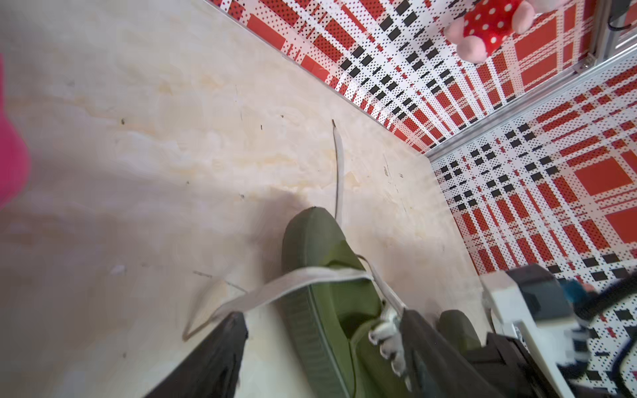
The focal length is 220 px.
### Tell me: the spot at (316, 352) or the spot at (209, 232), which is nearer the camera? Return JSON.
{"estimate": "spot at (316, 352)"}

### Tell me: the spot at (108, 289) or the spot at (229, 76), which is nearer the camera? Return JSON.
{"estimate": "spot at (108, 289)"}

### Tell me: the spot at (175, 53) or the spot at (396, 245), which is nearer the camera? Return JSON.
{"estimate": "spot at (175, 53)"}

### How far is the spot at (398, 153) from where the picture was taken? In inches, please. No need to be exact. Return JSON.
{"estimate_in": 23}

